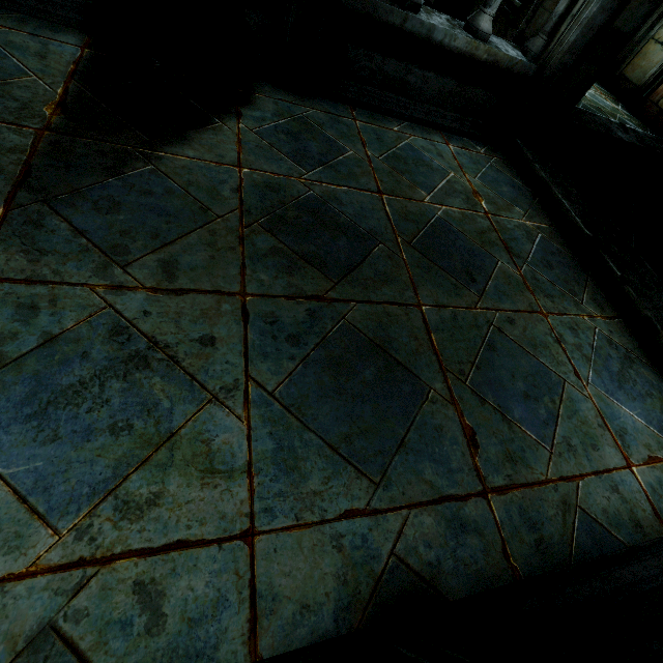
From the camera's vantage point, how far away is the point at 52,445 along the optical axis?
1458mm

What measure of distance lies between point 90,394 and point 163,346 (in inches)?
15.6

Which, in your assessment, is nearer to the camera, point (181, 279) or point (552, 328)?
point (181, 279)

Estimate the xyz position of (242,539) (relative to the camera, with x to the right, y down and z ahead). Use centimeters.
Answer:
(-40, 94, 150)

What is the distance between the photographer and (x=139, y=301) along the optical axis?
193cm

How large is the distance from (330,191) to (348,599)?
9.78 ft

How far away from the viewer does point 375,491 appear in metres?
1.79

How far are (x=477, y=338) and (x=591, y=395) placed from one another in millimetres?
1074

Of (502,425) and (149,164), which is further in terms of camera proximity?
(149,164)

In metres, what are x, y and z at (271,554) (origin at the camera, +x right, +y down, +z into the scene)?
(-0.27, 1.01, 1.50)

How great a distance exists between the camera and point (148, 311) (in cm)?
192

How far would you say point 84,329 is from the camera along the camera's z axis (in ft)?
5.76

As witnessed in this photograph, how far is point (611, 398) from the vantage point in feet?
9.13

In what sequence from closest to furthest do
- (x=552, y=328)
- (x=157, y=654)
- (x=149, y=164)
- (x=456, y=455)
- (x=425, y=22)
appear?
(x=157, y=654) < (x=456, y=455) < (x=149, y=164) < (x=552, y=328) < (x=425, y=22)

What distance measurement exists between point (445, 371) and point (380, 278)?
34.9 inches

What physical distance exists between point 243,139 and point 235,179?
62cm

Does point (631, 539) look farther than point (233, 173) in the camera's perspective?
No

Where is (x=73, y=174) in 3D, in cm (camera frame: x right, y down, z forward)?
(-177, -107, 227)

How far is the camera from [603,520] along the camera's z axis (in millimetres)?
2131

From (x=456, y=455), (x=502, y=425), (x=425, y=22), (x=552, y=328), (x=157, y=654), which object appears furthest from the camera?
(x=425, y=22)

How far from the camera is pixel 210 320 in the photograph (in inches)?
79.3

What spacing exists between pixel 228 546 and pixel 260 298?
1.38m

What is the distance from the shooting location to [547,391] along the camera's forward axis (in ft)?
8.50
